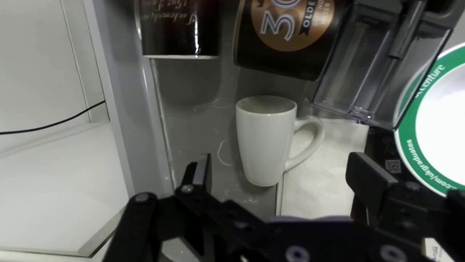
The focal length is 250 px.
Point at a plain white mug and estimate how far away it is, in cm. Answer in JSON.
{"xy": [267, 123], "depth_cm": 26.8}
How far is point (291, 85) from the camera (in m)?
0.318
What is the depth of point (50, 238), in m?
0.326
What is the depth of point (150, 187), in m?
0.366
